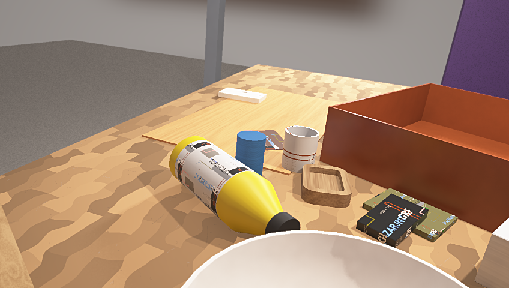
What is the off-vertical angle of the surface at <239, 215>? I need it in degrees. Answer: 7 degrees.
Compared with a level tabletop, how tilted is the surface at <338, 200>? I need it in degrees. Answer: 90 degrees.
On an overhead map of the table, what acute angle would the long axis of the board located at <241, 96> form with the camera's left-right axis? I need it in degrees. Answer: 18 degrees.
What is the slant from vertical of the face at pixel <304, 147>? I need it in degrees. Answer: 1 degree.
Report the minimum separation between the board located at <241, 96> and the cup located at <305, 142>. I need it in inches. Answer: 11.7 in.
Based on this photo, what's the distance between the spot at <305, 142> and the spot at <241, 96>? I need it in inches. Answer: 14.3 in.
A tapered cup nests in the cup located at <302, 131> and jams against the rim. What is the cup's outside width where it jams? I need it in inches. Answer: 1.6 in.
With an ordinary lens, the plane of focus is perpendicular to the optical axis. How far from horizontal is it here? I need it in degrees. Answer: 69 degrees.
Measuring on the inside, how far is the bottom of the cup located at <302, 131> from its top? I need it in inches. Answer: 1.8 in.
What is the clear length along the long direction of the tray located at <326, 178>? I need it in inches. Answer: 2.4 in.
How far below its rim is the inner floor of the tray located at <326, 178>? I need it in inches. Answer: 0.3 in.
